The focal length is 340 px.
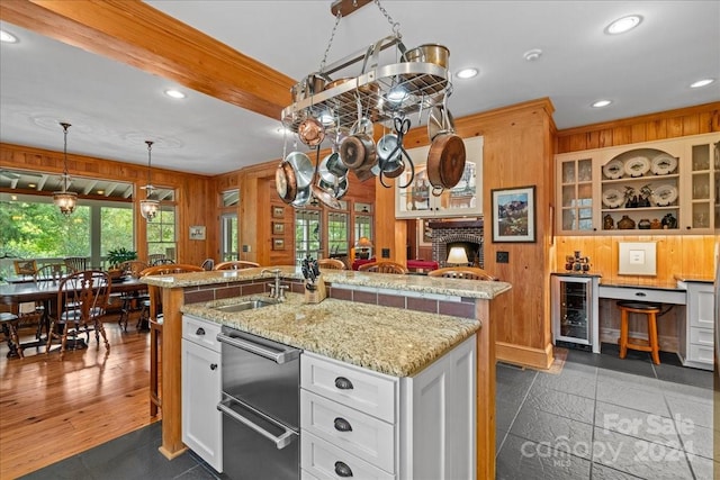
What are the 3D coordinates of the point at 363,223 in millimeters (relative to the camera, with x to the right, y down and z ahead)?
(104, -444, 8820)

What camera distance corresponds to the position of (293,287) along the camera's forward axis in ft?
8.13

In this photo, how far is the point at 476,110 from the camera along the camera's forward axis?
11.9 ft

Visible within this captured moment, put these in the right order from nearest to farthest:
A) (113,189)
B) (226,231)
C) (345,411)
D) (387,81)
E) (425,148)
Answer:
(345,411), (387,81), (425,148), (113,189), (226,231)

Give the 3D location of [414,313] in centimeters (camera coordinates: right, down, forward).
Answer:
(29, 39, 179)

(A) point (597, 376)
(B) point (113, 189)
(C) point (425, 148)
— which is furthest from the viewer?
(B) point (113, 189)

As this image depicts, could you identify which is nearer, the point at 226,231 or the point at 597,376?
the point at 597,376

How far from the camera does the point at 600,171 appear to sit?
393 cm

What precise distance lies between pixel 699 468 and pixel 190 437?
289 centimetres

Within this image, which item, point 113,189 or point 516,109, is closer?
point 516,109

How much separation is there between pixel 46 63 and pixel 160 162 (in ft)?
12.0

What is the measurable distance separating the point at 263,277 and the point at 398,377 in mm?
1625

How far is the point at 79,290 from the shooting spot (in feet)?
13.7

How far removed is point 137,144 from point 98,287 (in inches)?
87.4

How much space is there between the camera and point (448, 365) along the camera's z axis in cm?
135

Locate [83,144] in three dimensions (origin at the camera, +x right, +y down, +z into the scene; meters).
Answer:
(-4.06, -1.41, 4.93)

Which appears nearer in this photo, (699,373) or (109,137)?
(699,373)

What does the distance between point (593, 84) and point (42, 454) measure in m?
4.96

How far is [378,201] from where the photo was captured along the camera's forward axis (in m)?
4.50

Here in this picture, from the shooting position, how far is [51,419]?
243 centimetres

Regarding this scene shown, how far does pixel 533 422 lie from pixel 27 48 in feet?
15.0

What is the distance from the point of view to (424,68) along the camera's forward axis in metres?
1.45

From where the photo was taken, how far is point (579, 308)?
389 cm
